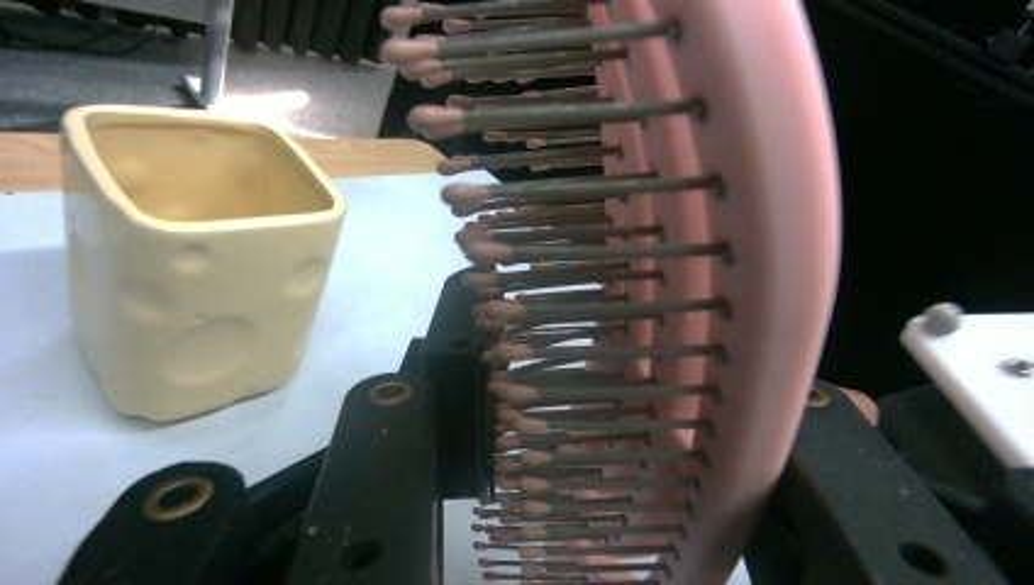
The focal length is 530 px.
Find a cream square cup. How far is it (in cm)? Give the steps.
Position in the image: (206, 208)
Endpoints: (201, 112), (210, 407)
Apparent size = sqrt((210 - 201)**2 + (407 - 112)**2) = 295 px
Real size ~ 12.9 cm
Depth = focal length * real size / apparent size = 530 * 12.9 / 295 = 23.2 cm
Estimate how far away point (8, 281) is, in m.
0.252
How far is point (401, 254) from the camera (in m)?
0.406
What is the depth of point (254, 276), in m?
0.201
